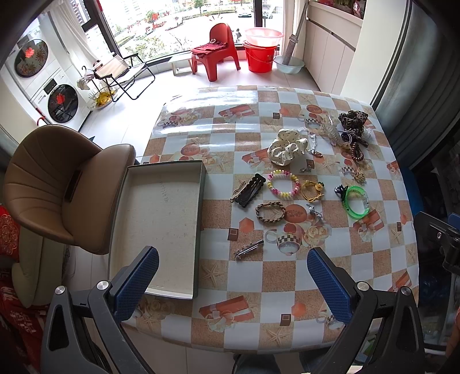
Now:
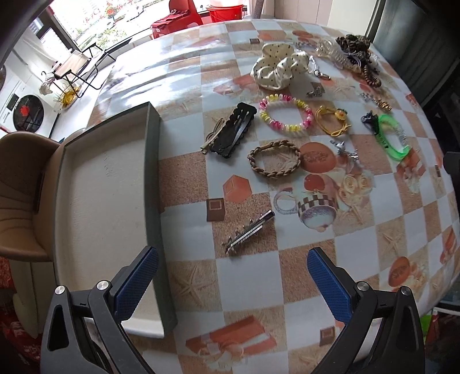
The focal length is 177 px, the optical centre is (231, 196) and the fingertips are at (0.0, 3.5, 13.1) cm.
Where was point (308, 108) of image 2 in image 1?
[297, 182]
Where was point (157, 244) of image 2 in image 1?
[197, 247]
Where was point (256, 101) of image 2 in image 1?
[266, 172]
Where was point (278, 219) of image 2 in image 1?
[265, 245]
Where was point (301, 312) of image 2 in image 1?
[271, 299]
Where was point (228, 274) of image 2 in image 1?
[234, 270]
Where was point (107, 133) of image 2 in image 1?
[165, 169]
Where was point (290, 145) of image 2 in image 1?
[280, 205]
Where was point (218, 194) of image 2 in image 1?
[235, 226]
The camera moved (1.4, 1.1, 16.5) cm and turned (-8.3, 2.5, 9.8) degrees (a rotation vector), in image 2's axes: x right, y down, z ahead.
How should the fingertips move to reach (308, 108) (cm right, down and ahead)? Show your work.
In image 1: (297, 182)
Lens distortion: too large to triangulate
Estimated depth ≈ 20.4 cm
Right of the camera ≈ 10.4 cm
Down from the camera ≈ -11.9 cm
From the fingertips = (right, down, depth) − fingertips = (10.4, -11.9, 20.4) − (0.0, 3.5, 13.1) = (10.4, -15.4, 7.3) cm
Between the fingers? no
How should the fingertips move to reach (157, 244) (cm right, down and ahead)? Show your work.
In image 1: (197, 247)
Lens distortion: too large to triangulate
Estimated depth ≈ 17.5 cm
Right of the camera ≈ -8.0 cm
Down from the camera ≈ 5.1 cm
From the fingertips = (right, down, depth) − fingertips = (-8.0, 5.1, 17.5) − (0.0, 3.5, 13.1) = (-8.0, 1.6, 4.4) cm
Between the fingers? no
